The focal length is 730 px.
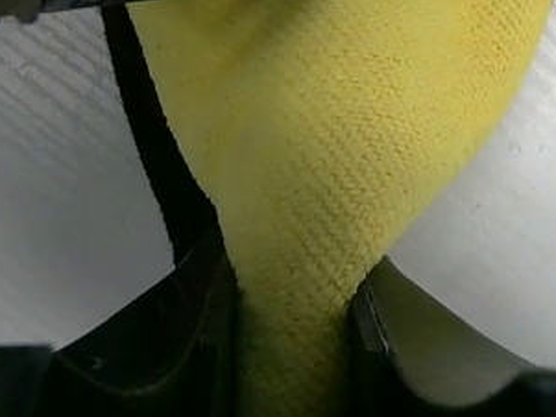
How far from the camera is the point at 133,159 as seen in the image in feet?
0.50

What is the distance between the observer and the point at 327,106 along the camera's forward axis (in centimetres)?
10.5

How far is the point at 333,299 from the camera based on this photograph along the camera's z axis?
0.341 ft

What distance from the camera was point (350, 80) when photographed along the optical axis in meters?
0.11

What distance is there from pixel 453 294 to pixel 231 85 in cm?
7.7

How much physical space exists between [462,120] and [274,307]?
45 millimetres

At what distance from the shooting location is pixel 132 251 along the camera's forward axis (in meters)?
0.16

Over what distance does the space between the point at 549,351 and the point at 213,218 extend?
3.17 inches

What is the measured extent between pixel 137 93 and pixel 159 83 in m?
0.03

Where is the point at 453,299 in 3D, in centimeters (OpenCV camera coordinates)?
(3.8, 2.0, 16.0)

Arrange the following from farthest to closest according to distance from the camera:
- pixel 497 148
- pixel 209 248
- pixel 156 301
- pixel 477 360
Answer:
pixel 497 148 > pixel 209 248 > pixel 156 301 > pixel 477 360

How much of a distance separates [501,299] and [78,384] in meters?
0.13

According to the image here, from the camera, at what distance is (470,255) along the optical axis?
0.16 meters

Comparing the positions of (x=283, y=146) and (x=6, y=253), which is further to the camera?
(x=6, y=253)

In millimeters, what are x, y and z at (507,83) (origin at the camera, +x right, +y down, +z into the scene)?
(41, -22, 128)

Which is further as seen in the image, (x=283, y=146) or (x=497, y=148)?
(x=497, y=148)

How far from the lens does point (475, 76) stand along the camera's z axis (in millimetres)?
120

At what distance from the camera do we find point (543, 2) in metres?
0.13

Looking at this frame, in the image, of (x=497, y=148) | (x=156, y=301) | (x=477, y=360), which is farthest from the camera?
(x=497, y=148)

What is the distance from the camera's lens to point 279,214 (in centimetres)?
10.5

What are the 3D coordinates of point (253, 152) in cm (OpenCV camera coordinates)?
(-0.3, -0.8, 10.7)

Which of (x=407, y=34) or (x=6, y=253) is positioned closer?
(x=407, y=34)

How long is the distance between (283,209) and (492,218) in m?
0.07
